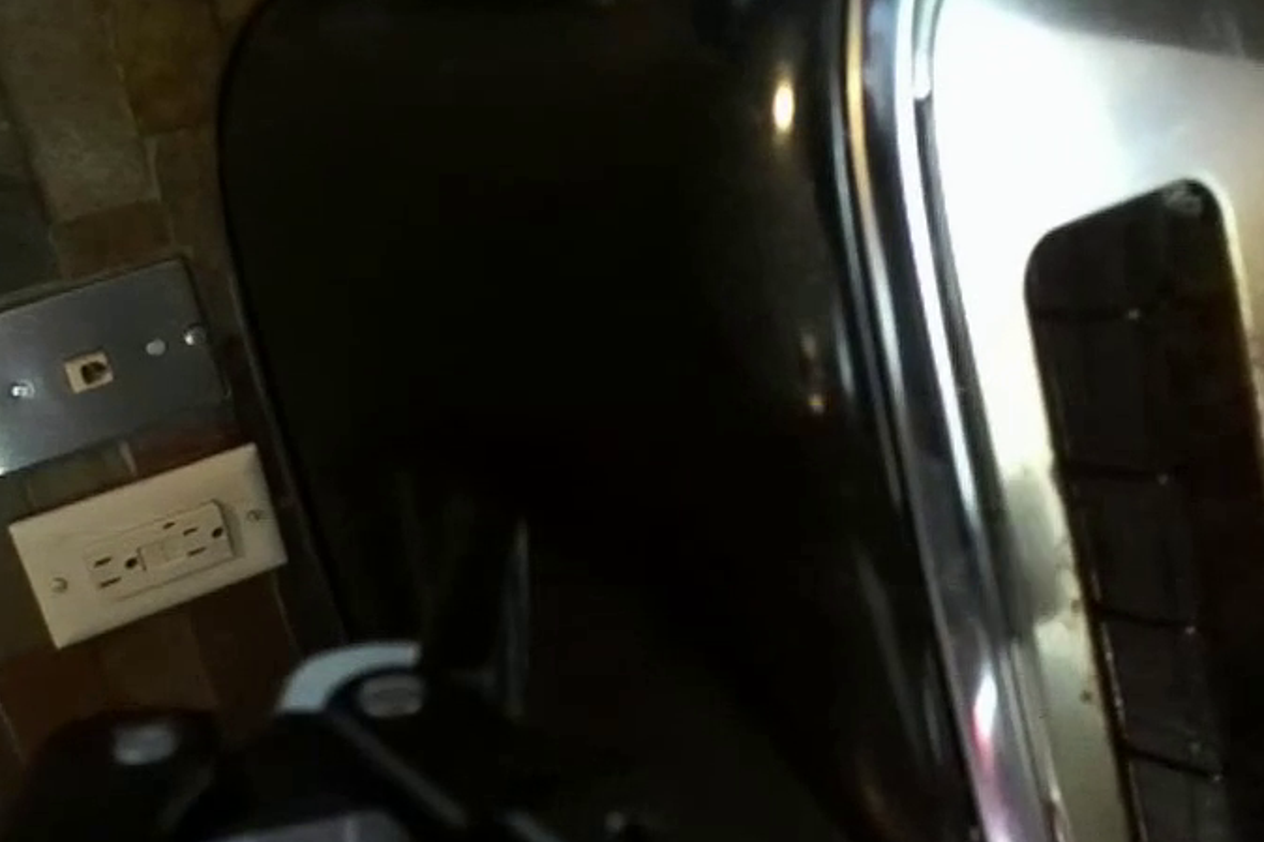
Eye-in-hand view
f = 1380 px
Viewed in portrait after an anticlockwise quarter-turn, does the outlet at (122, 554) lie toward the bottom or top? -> Bottom
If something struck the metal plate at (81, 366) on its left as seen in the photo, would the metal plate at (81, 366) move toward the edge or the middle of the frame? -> The middle
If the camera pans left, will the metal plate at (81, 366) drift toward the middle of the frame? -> Yes
